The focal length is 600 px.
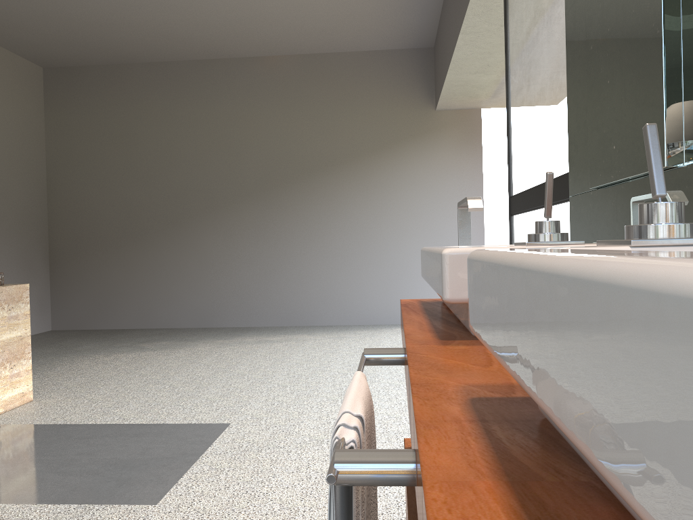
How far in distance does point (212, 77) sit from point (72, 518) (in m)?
5.56

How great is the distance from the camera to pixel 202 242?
6.73 meters

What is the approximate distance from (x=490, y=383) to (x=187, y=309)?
6419 mm

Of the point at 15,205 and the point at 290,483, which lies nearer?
the point at 290,483

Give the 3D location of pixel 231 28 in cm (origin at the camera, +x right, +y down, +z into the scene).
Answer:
(-111, -218, 580)

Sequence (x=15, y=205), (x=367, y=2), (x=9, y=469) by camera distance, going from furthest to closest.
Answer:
(x=15, y=205)
(x=367, y=2)
(x=9, y=469)

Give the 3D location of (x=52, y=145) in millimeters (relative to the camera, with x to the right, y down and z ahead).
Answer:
(-3359, -1242, 6855)

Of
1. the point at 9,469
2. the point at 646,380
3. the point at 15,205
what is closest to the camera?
the point at 646,380

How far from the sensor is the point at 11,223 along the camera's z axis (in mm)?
6224

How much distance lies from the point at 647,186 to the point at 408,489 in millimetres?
824

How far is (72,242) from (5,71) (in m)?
1.91

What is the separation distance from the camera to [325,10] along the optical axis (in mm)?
5417

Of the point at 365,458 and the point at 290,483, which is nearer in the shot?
the point at 365,458

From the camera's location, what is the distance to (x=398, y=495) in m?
2.07

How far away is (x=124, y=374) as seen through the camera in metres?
4.28

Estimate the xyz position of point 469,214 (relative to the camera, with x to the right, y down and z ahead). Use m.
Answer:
(0.38, -0.12, 1.84)

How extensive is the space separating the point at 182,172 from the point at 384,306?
2.71 m

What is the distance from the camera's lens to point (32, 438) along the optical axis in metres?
2.83

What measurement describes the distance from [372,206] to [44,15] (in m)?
3.60

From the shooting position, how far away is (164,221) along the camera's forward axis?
6.76m

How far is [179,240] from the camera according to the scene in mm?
6752

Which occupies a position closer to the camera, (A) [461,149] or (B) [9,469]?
(B) [9,469]

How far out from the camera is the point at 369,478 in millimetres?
517
